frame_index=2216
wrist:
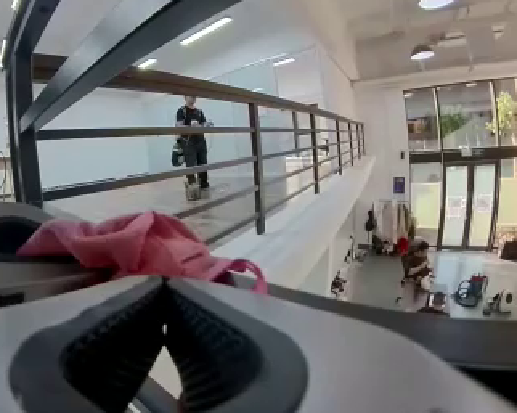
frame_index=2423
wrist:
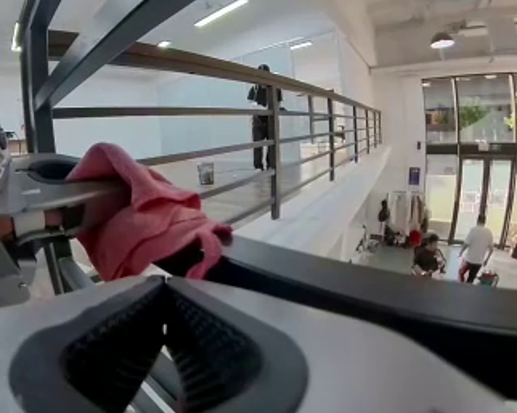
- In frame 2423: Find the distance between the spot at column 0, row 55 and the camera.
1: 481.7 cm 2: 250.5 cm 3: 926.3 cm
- 2
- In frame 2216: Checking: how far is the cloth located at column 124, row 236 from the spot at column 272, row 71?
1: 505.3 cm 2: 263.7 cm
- 1
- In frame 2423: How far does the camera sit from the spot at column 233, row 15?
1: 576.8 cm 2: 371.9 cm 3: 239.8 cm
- 2
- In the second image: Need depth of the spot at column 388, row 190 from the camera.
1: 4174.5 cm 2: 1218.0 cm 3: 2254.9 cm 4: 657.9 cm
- 4
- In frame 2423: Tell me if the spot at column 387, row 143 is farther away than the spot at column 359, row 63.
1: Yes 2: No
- 1
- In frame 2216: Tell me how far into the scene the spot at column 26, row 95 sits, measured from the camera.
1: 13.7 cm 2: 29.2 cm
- 2
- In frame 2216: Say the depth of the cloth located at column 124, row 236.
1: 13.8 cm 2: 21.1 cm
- 1
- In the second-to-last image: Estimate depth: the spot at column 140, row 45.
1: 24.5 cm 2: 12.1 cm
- 2
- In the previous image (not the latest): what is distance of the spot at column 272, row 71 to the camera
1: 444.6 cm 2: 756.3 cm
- 1
